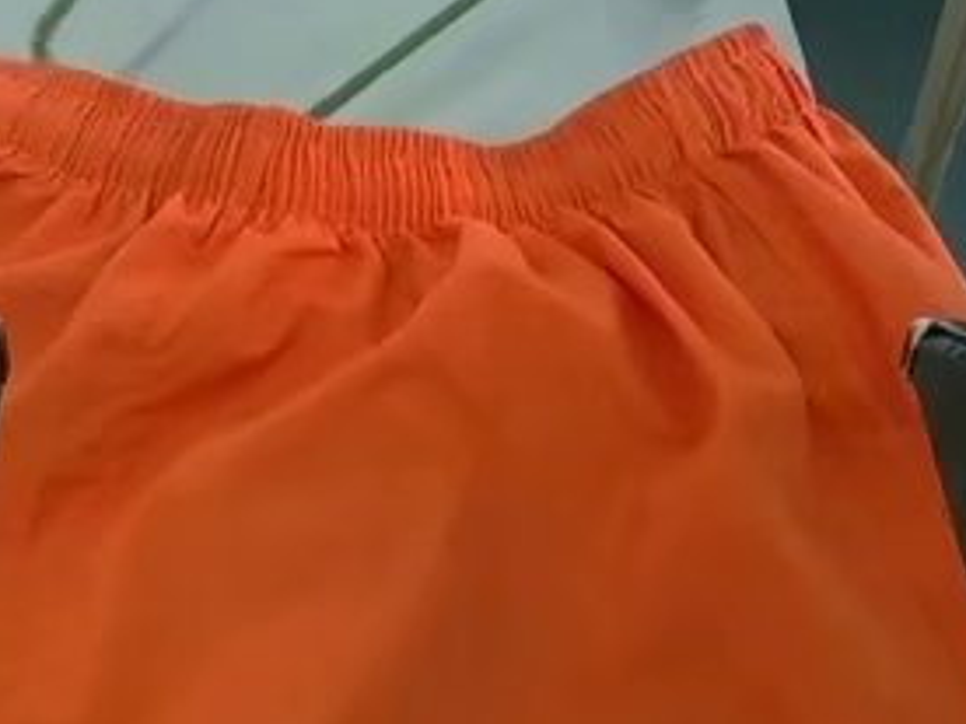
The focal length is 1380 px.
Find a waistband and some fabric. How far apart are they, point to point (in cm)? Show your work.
Waistband: pixel (260, 162), depth: about 32.5 cm
Fabric: pixel (477, 659), depth: about 25.5 cm
Difference in the image plane: about 10.8 cm
Depth difference = 32.5 - 25.5 = 7.0 cm
Total distance = sqrt(difference in the image plane^2 + depth difference^2) = sqrt(10.8^2 + 7.0^2) = 12.9 cm
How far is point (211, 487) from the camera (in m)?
0.279
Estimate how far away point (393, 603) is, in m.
0.262
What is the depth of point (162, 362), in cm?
29.6
